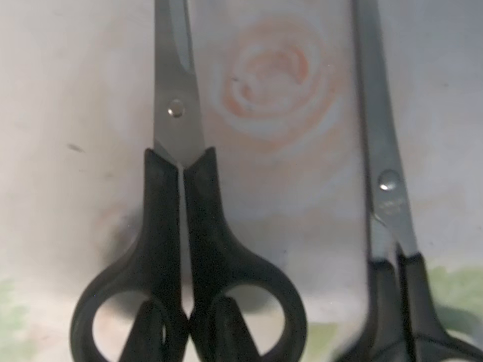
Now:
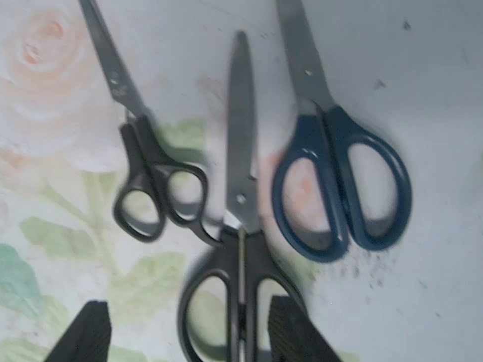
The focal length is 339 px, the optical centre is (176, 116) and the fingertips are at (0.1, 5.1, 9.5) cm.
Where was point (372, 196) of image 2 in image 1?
out of view
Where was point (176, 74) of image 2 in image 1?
[478, 192]
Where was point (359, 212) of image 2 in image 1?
out of view
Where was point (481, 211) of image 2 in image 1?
out of view
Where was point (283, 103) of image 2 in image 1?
out of view
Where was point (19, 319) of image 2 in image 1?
out of view
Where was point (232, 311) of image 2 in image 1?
out of view
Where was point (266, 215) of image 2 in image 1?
out of view
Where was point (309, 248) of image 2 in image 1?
out of view
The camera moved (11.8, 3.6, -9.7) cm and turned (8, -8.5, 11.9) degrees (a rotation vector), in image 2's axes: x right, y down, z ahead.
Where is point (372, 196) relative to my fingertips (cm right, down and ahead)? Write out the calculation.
Match in image 1: out of view, so can't triangulate
Depth by eye: about 17.7 cm
Right of the camera: about 10.2 cm
Down from the camera: about 3.9 cm
Offset = (right, down, depth) - fingertips = (10.2, 3.9, 17.7) - (0.1, 5.1, 9.5) = (10.1, -1.2, 8.2) cm
Between the fingers? no
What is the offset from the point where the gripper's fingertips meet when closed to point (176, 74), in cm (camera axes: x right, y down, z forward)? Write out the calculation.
Match in image 1: (478, 192)
Lens distortion: small
With the camera's turn undone = (478, 192) rotated by (-8, 8.5, -11.9) degrees = (613, 177)
Shift in x = 613 - 176 = 437 px
Pixels from centre = 613 - 176 = 437 px
Depth = (focal length * move right - pixels from centre * move ahead) / shift = (339 * 11.8 - 437 * (-9.7)) / 437 = (4000.2 - (-4238.9)) / 437 = 8239.1 / 437 = 18.9 cm
Right of the camera = (x - centre x) * depth / focal length = (176 - 176) * 18.9 / 339 = 0.0 cm
Down from the camera = (y - centre y) * depth / focal length = (74 - 116) * 18.9 / 339 = -2.3 cm
Offset = (right, down, depth) - fingertips = (0.0, -2.3, 18.9) - (0.1, 5.1, 9.5) = (-0.1, -7.4, 9.4) cm
Between the fingers? no
